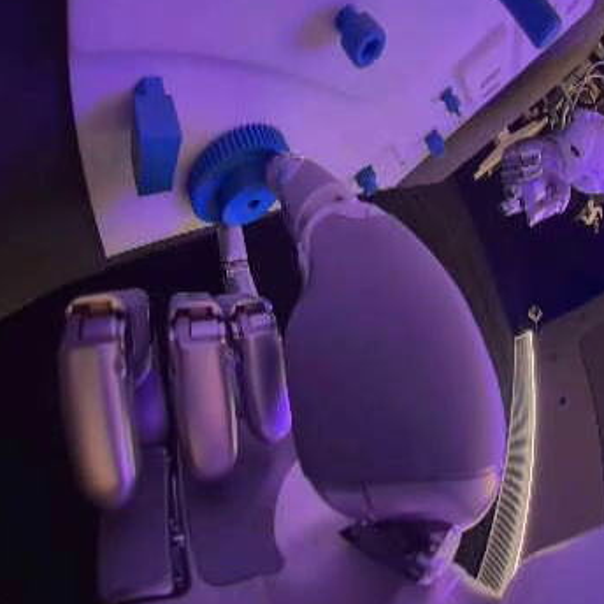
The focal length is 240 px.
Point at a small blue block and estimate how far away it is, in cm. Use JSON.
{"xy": [155, 136], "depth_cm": 5.3}
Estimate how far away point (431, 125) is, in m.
0.22
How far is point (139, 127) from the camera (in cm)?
5.3
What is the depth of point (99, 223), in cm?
9.6
